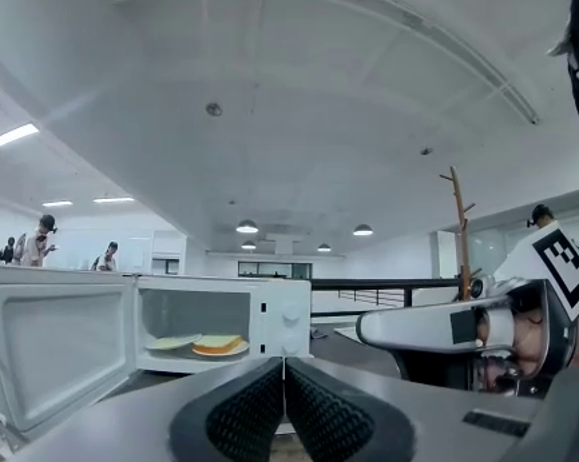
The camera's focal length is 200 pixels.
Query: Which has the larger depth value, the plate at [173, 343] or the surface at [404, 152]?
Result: I think the surface at [404, 152].
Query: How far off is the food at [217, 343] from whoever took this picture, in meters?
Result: I'd say 0.434 meters.
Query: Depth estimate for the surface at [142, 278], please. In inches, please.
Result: Roughly 15.9 inches.
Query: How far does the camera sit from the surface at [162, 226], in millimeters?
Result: About 4805 millimeters.
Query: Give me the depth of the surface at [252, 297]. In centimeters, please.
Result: Close to 44.9 centimeters.
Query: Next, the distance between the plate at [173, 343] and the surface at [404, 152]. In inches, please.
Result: Around 172.5 inches.
